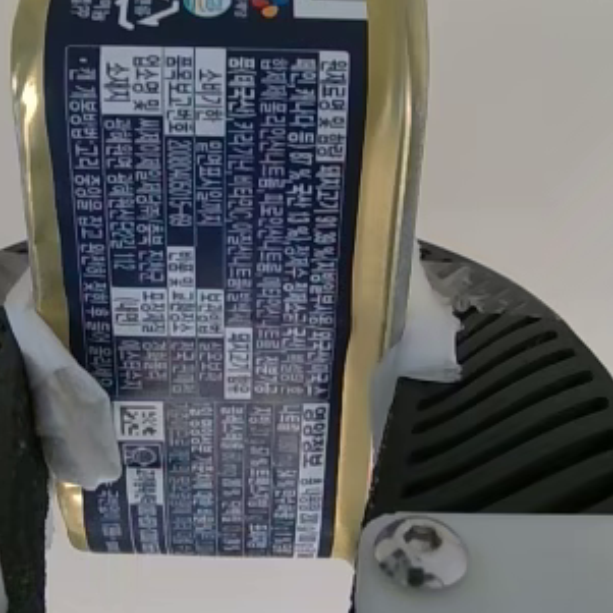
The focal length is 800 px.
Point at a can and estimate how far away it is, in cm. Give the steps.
Location: (220, 119)
Edges: (31, 257), (410, 257)
Apparent size = 410 − 31 = 379 px
Real size ≈ 4.5 cm
Depth = focal length × real size / apparent size = 800 × 4.5 / 379 = 9.5 cm
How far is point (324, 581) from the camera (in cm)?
29.3
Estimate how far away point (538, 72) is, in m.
0.247
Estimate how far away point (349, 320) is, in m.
0.098
